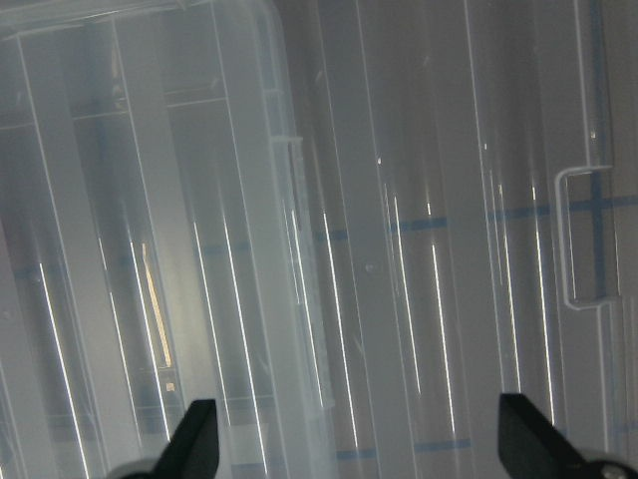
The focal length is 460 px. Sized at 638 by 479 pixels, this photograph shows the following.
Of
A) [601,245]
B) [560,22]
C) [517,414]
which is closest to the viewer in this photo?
[517,414]

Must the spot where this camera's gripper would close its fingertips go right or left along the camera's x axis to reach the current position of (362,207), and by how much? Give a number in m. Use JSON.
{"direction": "right", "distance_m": 0.030}

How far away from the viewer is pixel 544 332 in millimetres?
480

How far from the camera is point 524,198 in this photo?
0.46 metres

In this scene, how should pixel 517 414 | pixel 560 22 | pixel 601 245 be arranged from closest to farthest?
pixel 517 414, pixel 560 22, pixel 601 245

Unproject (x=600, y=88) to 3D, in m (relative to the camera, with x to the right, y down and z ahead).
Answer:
(0.268, -0.146, 0.440)

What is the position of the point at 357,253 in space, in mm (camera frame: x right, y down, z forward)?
(38, 13, 472)

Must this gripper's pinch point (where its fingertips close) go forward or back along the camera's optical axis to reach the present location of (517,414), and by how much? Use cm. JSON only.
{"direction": "back", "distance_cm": 3.0}

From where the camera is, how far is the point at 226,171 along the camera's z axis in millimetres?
453

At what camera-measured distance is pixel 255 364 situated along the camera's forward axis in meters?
0.49

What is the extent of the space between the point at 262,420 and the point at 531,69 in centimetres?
44.7

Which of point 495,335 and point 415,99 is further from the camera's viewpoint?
point 495,335

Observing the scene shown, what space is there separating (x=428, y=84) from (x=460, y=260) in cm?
17.7

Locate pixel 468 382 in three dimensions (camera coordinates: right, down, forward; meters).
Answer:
(0.157, 0.150, 0.491)

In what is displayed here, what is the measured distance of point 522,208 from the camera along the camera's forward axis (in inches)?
18.13

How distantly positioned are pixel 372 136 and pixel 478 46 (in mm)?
128

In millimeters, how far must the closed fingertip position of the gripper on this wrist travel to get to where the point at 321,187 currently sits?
322

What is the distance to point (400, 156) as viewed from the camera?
456mm

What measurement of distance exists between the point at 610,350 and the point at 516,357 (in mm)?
97

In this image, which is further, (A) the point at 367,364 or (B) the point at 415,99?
(A) the point at 367,364

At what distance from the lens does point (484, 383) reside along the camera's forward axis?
49.0cm

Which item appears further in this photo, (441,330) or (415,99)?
(441,330)

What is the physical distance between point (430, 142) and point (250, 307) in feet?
0.80

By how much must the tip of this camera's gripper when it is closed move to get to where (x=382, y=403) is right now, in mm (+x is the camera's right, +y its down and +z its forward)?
(54, 117, 336)

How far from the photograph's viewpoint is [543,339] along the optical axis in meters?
0.48

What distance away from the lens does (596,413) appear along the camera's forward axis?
49.1cm

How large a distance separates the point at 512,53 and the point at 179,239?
36.9 centimetres
